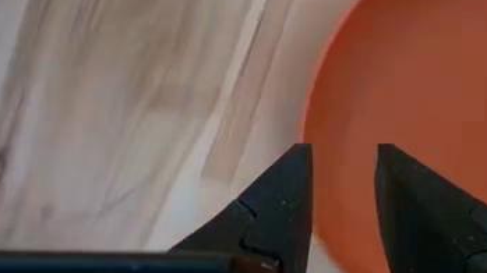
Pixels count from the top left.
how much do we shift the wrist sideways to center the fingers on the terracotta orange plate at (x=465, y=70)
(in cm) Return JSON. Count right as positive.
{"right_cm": 8.0}

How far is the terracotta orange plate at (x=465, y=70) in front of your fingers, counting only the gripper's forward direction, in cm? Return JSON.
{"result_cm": 15.3}

